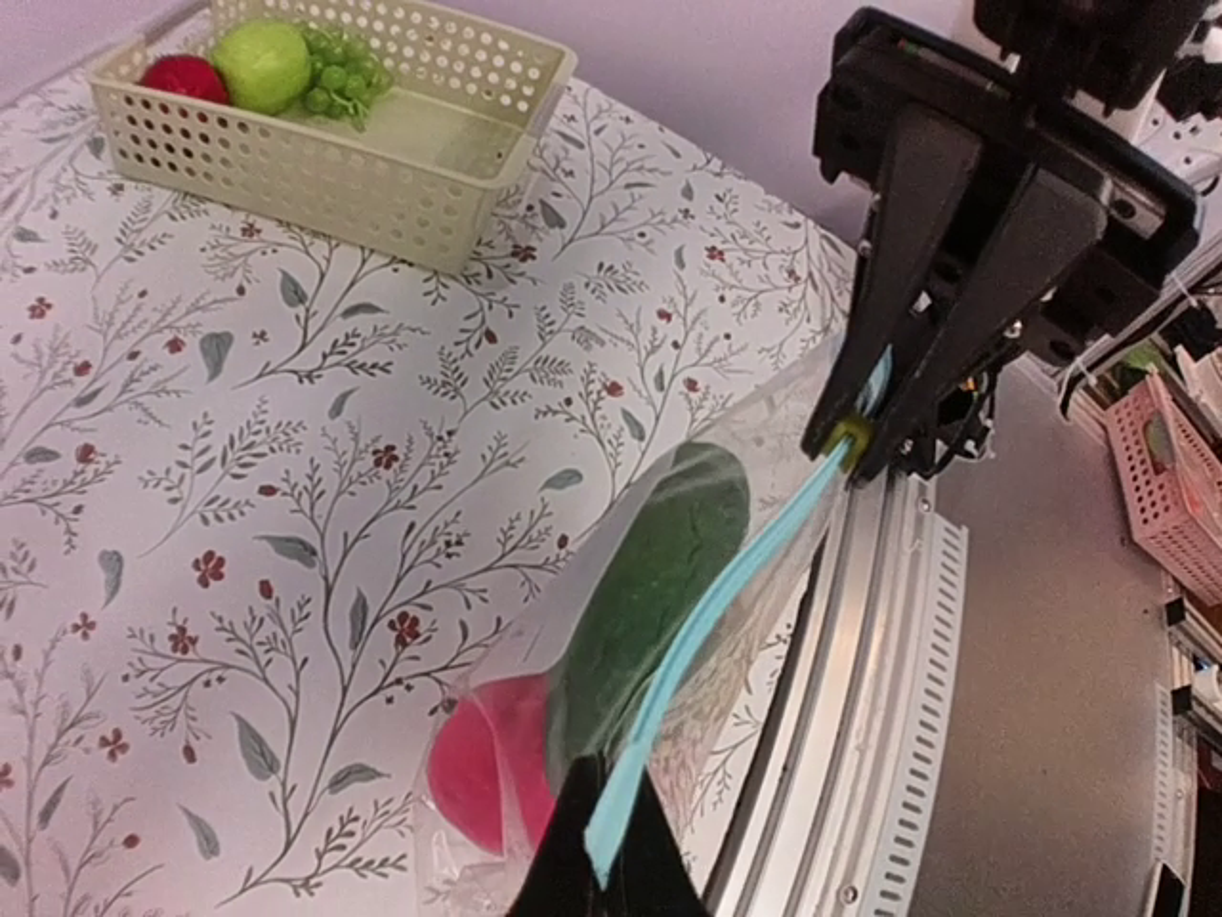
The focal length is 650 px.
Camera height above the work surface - 29.5 centimeters
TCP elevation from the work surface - 19.5 centimeters
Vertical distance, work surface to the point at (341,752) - 0.0 centimeters
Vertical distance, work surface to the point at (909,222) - 24.3 centimeters
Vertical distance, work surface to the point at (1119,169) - 28.0 centimeters
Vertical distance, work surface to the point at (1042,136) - 27.3 centimeters
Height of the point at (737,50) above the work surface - 8.6 centimeters
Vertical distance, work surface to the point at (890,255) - 23.6 centimeters
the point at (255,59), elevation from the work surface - 6.4 centimeters
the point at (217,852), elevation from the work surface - 0.0 centimeters
